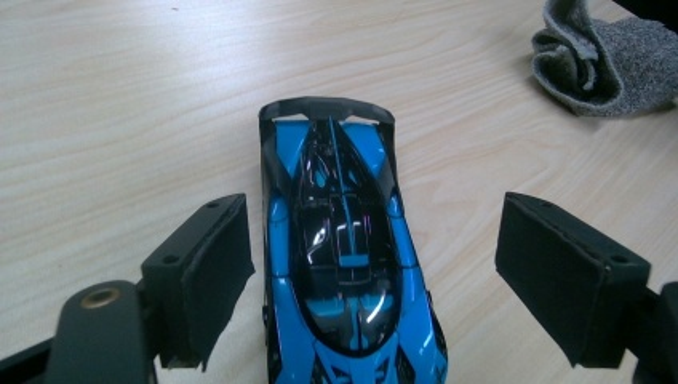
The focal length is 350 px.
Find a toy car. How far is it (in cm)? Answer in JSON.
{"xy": [354, 332], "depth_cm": 12.7}
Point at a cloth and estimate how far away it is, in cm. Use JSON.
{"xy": [603, 63], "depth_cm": 25.2}
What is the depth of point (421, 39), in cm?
28.9
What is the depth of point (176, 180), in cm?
17.3
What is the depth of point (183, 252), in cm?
6.8
